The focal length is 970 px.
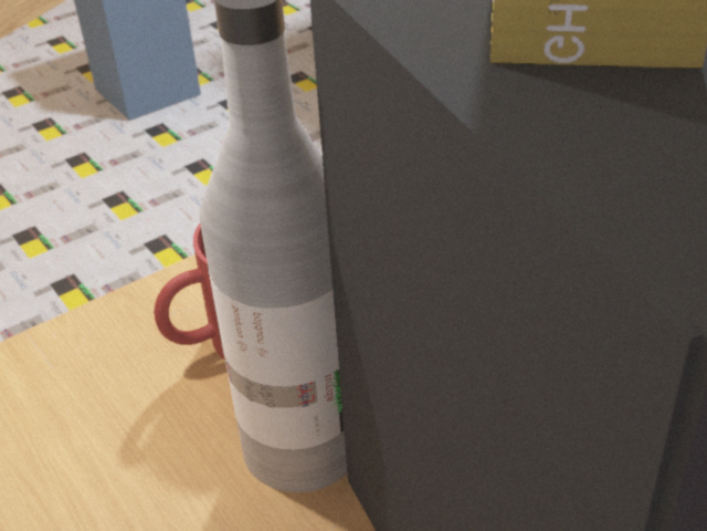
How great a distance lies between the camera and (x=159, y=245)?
7.577ft

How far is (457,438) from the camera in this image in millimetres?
390

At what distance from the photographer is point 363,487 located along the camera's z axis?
0.562 m

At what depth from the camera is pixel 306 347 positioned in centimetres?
51.7

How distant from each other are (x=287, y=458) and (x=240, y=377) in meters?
0.063

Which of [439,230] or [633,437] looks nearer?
[633,437]

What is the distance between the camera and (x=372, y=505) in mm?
555

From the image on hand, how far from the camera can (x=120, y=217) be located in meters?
2.402

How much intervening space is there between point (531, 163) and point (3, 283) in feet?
6.952

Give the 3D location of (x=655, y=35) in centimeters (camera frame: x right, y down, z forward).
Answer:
(9.8, -7.5, 31.4)

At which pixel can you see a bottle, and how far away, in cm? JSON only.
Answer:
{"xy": [273, 262], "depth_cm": 47.8}

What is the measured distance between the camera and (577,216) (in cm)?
26.1

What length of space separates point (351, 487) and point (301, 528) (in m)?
0.040

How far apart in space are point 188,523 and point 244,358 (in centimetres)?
12.0

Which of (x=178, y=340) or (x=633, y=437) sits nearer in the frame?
(x=633, y=437)

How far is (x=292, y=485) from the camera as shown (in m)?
0.588

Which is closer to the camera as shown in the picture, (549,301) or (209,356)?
(549,301)

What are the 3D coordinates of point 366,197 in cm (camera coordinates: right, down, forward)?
(0.5, -2.8, 40.6)
